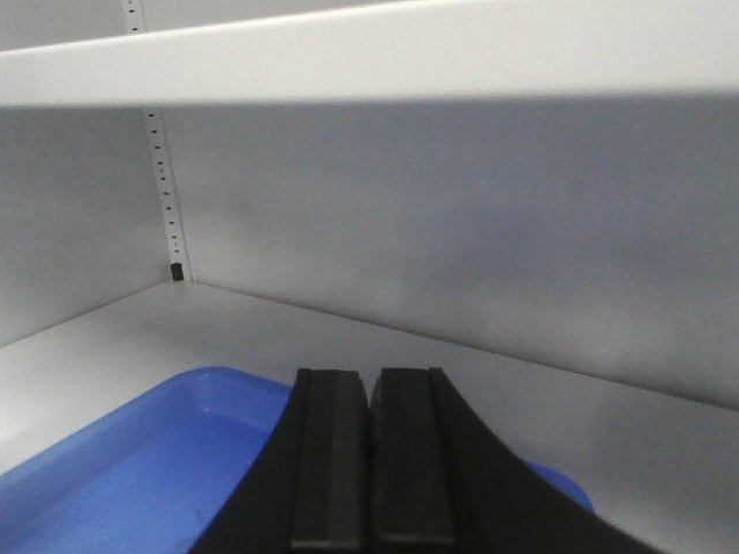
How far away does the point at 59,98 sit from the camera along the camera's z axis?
0.178 metres

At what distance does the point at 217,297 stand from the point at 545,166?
0.433m

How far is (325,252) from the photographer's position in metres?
0.629

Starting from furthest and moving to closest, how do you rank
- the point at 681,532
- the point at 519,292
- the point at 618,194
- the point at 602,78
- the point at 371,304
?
1. the point at 371,304
2. the point at 519,292
3. the point at 618,194
4. the point at 681,532
5. the point at 602,78

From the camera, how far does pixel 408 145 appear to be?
1.725 feet

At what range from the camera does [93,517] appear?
372 millimetres

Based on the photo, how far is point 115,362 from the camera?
1.885 ft

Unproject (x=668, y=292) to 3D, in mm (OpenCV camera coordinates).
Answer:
(230, 11, 443)

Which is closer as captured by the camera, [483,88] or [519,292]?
[483,88]

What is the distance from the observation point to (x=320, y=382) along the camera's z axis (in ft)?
0.370

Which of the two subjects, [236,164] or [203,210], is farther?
[203,210]

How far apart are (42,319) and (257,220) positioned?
266 millimetres

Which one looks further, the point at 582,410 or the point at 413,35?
the point at 582,410

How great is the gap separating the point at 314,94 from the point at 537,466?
0.304 m

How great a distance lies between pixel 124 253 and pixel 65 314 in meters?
0.101

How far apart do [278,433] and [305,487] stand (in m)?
0.014

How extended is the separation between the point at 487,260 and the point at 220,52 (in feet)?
1.366

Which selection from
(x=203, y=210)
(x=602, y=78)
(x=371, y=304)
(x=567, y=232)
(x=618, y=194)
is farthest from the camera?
(x=203, y=210)

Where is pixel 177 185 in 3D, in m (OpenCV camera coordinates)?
(-0.248, -0.119, 0.732)

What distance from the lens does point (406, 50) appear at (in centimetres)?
10.6

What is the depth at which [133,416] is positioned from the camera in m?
0.430

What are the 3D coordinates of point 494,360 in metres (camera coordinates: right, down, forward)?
(0.115, 0.077, 0.529)

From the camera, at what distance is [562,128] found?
44.4 centimetres
